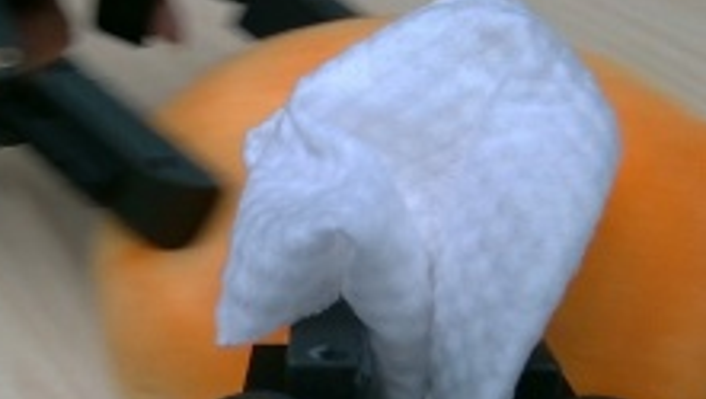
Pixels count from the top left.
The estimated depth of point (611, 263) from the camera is 9.5 cm.
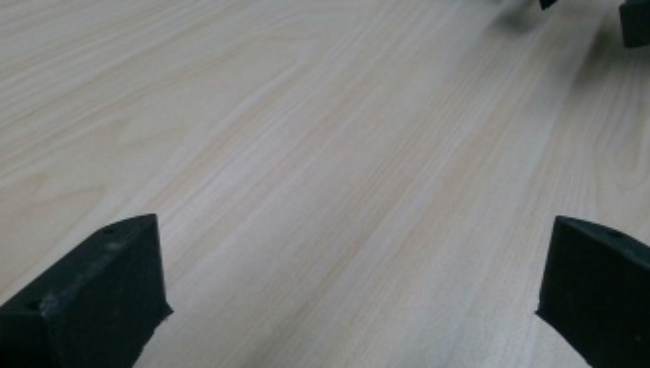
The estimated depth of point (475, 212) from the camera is 17.0 cm.
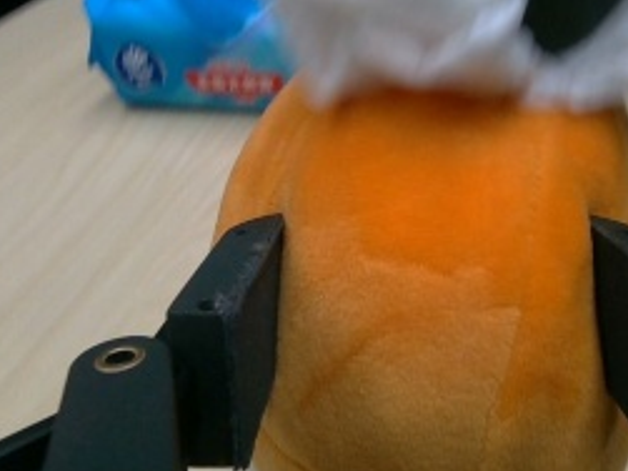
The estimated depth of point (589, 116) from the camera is 10.6 cm.
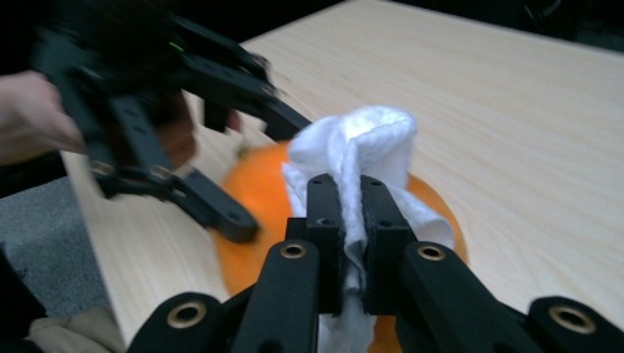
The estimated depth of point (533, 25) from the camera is 134.5 cm.
